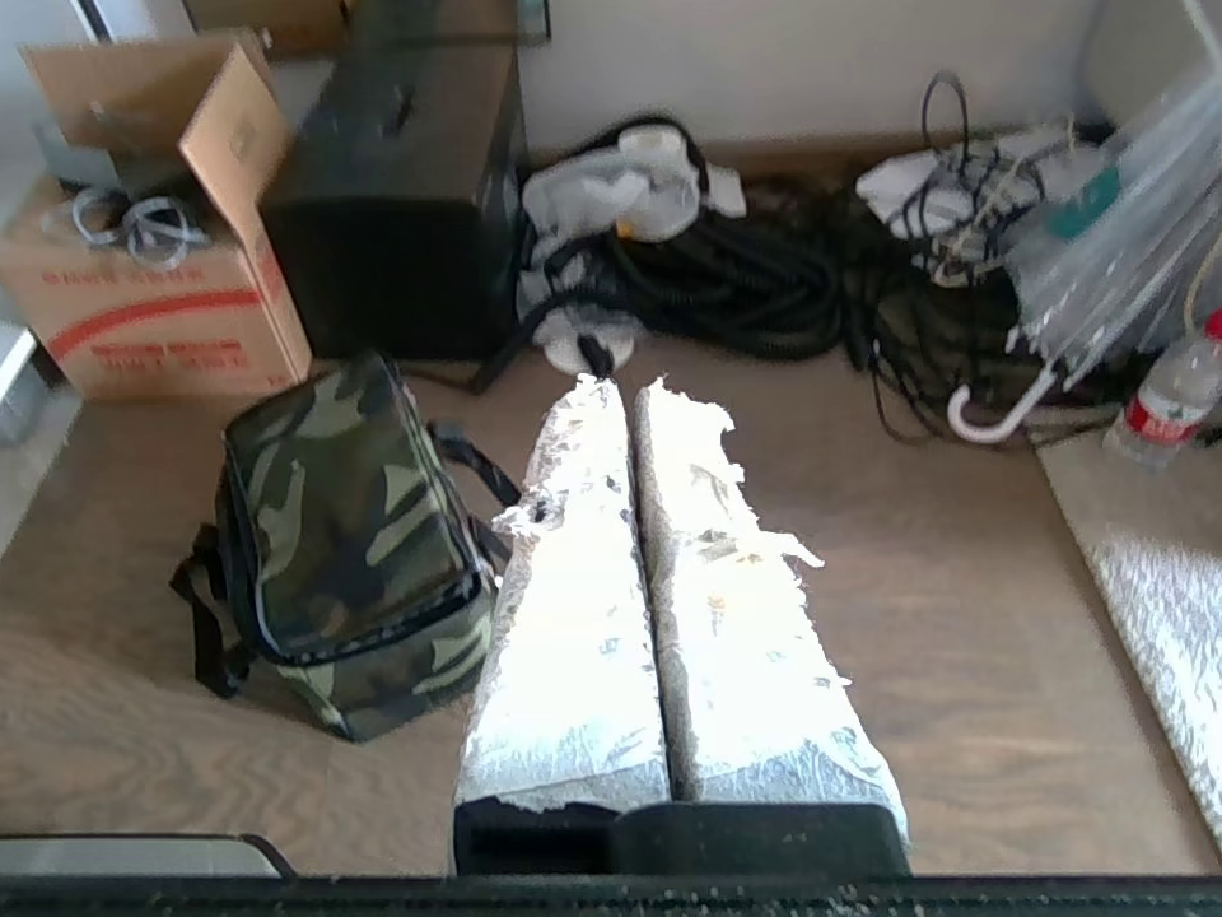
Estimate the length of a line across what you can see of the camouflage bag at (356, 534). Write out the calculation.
True size ≈ 30.4 cm
Endpoints: (301, 695), (407, 390)
Apparent size = √((407 − 301)² + (695 − 390)²) = 323 px
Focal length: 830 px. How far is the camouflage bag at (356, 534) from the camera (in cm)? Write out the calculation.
Distance from the camera = focal length × true size ÷ apparent size = 830 × 30.4 ÷ 323 = 78.1 cm
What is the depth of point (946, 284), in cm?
100.7
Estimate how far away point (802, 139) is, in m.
1.25
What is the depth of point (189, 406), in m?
1.07
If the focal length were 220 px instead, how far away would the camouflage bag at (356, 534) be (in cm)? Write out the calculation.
Distance from the camera = focal length × true size ÷ apparent size = 220 × 30.4 ÷ 323 = 20.7 cm
